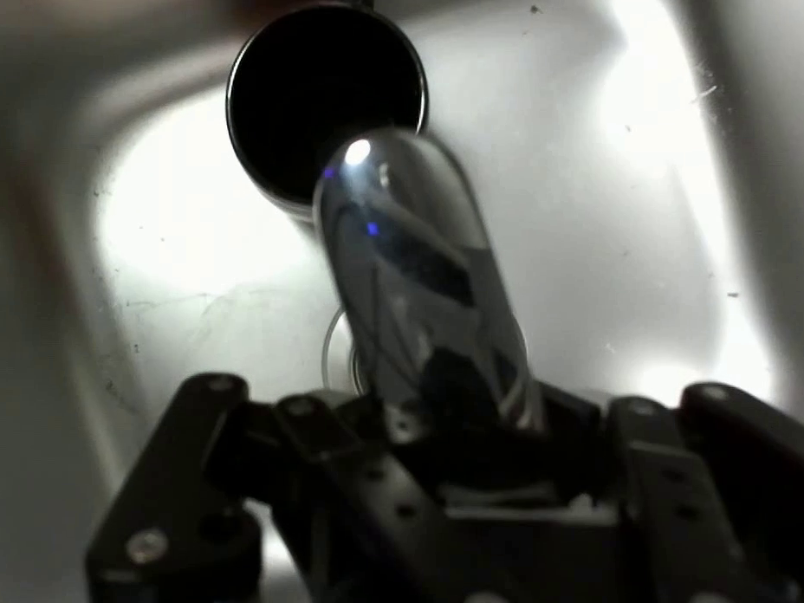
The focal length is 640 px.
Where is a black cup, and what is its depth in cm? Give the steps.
Pixel: (325, 96)
Opposite edges: (240, 162), (401, 30)
Apparent span = √((401 − 240)² + (162 − 30)²) = 208 px
Real span ≈ 8.7 cm
Depth = focal length × real span / apparent span = 640 × 8.7 / 208 = 26.8 cm
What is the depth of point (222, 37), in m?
0.37
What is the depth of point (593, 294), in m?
0.37
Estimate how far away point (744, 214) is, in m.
0.35
